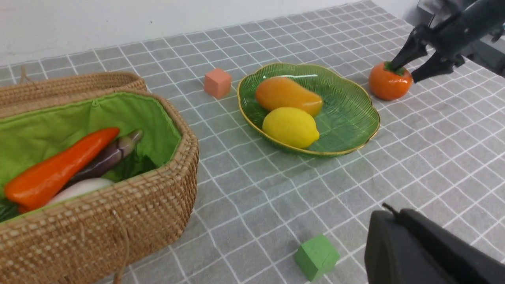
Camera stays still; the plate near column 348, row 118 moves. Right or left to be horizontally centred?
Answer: left
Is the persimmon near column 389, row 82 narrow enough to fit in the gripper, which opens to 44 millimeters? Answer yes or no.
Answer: No
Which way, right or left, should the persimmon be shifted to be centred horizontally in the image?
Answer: left
